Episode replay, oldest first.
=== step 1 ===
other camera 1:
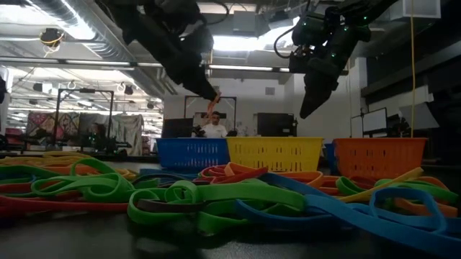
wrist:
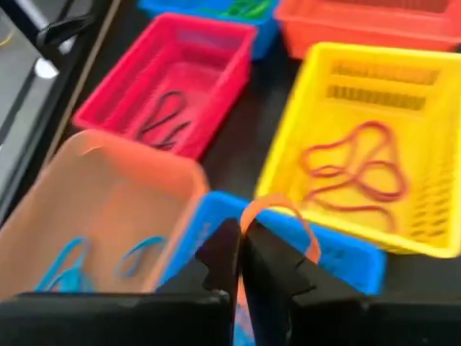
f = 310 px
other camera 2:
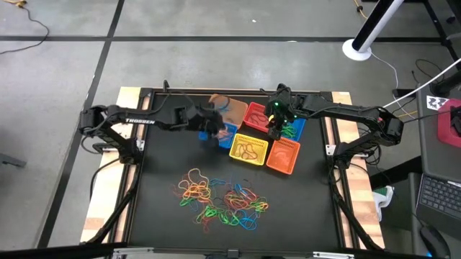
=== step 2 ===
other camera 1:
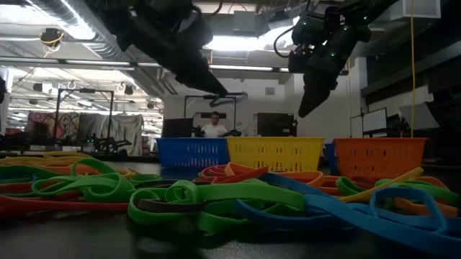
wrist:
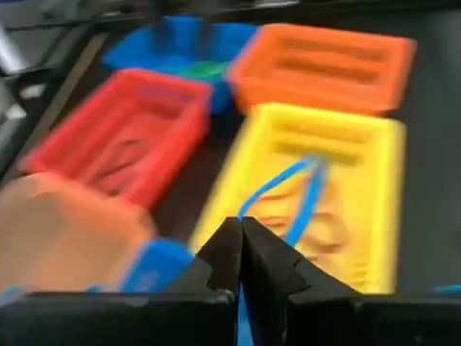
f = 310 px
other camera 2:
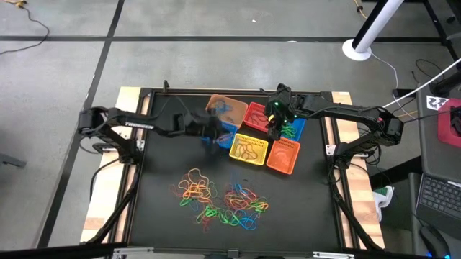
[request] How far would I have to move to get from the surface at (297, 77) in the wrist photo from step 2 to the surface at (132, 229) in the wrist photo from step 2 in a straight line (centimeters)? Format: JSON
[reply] {"estimate_cm": 27.2}
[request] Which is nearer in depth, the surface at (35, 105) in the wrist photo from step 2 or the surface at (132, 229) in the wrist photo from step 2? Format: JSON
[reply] {"estimate": "surface at (132, 229) in the wrist photo from step 2"}
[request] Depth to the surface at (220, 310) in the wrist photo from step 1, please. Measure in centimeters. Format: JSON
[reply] {"estimate_cm": 3.4}
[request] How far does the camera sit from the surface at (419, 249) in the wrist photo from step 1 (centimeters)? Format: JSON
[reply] {"estimate_cm": 17.0}
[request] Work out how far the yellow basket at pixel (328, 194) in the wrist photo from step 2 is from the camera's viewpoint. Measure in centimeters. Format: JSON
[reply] {"estimate_cm": 28.0}
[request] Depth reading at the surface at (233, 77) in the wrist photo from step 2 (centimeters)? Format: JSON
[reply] {"estimate_cm": 31.3}
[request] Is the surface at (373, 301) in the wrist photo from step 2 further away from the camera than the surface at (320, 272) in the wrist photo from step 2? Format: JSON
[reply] {"estimate": false}
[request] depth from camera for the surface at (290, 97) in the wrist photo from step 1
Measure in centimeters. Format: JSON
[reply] {"estimate_cm": 31.3}
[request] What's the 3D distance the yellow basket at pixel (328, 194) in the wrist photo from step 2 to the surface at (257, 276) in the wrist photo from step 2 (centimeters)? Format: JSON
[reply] {"estimate_cm": 21.8}
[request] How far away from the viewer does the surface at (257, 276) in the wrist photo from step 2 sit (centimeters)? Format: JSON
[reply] {"estimate_cm": 7.7}
